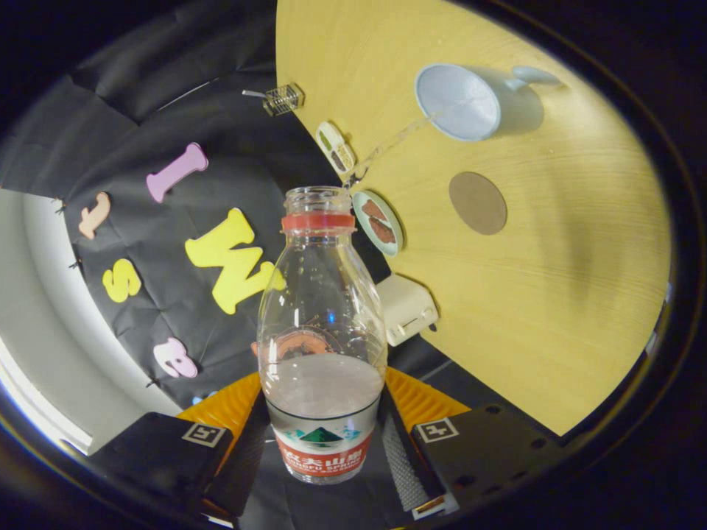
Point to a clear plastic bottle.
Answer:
(321,324)

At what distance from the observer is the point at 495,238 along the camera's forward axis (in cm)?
30.5

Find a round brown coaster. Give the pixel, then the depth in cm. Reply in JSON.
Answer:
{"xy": [478, 203], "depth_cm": 29.7}

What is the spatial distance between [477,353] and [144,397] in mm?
1785

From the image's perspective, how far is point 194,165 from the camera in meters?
0.669

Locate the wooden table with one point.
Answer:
(541, 309)

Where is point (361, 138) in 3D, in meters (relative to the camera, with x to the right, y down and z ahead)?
(0.026, -0.310, 0.452)

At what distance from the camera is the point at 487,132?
13.6 cm

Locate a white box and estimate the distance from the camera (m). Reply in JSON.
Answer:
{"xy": [406, 309], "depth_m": 0.567}

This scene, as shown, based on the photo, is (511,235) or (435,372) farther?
(435,372)

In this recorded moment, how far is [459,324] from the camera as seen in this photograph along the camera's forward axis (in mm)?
576

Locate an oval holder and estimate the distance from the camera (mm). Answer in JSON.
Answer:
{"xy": [335, 147], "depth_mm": 561}

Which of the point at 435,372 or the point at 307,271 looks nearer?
the point at 307,271

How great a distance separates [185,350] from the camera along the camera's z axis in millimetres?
791

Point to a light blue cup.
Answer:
(460,101)

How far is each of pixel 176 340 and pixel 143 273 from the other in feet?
1.187

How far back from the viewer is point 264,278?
786mm

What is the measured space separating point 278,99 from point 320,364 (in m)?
0.709

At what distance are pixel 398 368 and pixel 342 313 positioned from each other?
3.225 ft

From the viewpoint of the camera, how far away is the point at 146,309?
731 mm

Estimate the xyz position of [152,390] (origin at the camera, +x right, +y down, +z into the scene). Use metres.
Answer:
(-1.138, 0.843, 0.834)

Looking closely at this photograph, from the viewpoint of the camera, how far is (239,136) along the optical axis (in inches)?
26.84

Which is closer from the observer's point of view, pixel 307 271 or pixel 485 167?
pixel 307 271
